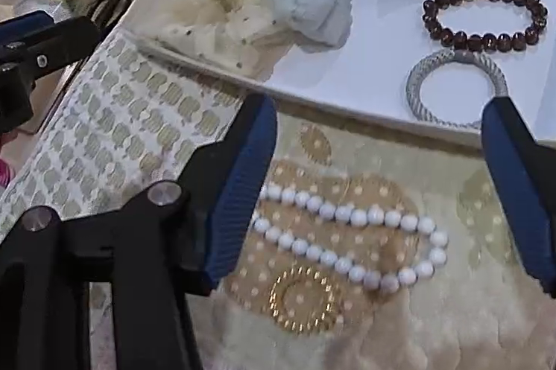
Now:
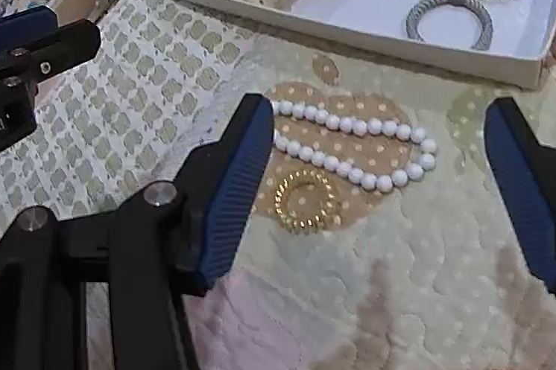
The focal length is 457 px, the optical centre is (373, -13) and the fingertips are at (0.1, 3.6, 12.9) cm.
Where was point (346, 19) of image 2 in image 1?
[337, 86]
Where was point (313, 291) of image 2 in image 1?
out of view
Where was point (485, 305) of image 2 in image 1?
out of view
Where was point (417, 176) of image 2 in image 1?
[427, 273]
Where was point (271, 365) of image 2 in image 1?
out of view
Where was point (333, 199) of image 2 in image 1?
[333, 301]
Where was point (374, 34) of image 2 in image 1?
[370, 110]
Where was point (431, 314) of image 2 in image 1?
out of view
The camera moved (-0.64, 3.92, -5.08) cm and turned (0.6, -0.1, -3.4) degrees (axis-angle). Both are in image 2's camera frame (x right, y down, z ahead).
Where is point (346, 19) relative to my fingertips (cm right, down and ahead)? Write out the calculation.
Match in image 1: (337, 86)
Lens distortion: small
Corrected for the turn = (337, 86) rotated by (-0.6, 0.1, 3.4) degrees = (332, 89)
Parallax in y = 89 - 19 = 70 px
Pixels from centre = 89 - (-13) = 102 px
Depth = (focal length · move down - pixels from centre · move ahead) / parallax = (457 · 3.92 - 102 · (-5.08)) / 70 = (1791.44 - (-518.16)) / 70 = 2309.6 / 70 = 33.0 cm
Right of the camera = (x - centre x) · depth / focal length = (346 - 373) · 33.0 / 457 = -1.9 cm
Down from the camera = (y - centre y) · depth / focal length = (19 - (-13)) · 33.0 / 457 = 2.3 cm
Offset = (right, down, depth) - fingertips = (-1.9, 2.3, 33.0) - (0.1, 3.6, 12.9) = (-2.0, -1.3, 20.1) cm
Would closing now pinch that exact spot? no
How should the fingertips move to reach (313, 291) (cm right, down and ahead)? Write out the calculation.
Match in image 1: out of view, so can't triangulate
Depth ≈ 21.2 cm
Right of the camera ≈ -3.4 cm
Down from the camera ≈ 16.9 cm
Offset = (right, down, depth) - fingertips = (-3.4, 16.9, 21.2) - (0.1, 3.6, 12.9) = (-3.5, 13.3, 8.3) cm
Would closing now pinch that exact spot? no
